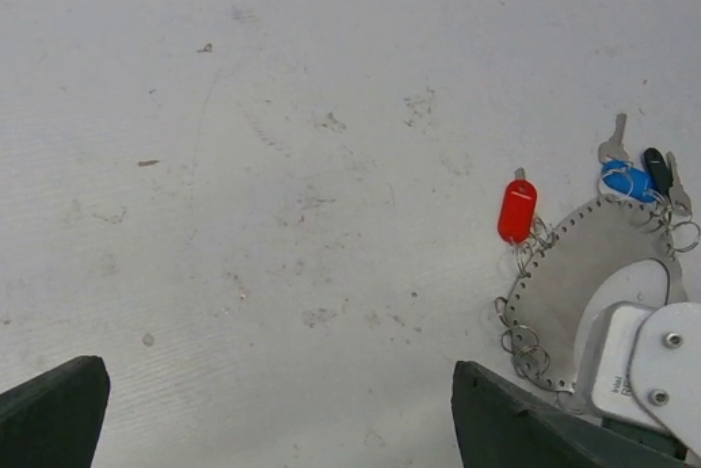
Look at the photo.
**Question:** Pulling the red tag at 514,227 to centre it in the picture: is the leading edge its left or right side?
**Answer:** Left

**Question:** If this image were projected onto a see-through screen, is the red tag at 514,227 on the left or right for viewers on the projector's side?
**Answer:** Right

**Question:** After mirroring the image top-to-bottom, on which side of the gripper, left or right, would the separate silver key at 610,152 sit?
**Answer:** Right

